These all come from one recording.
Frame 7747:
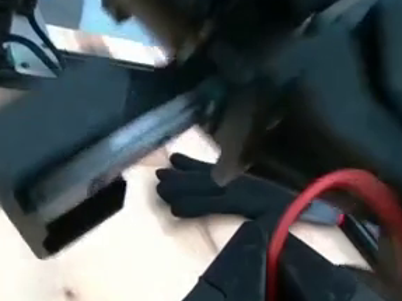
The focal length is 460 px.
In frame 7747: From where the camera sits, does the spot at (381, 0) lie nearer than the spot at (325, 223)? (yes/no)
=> yes
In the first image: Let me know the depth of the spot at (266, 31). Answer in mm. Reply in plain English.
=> The camera is 119 millimetres from the spot at (266, 31).
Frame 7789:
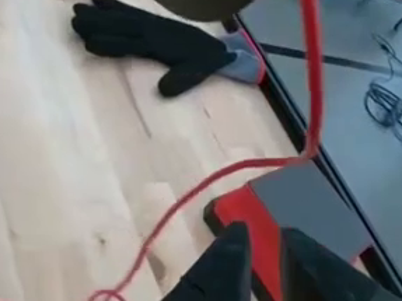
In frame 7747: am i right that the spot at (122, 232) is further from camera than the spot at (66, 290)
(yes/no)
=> yes
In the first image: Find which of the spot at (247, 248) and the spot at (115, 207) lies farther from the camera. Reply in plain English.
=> The farther one is the spot at (115, 207).
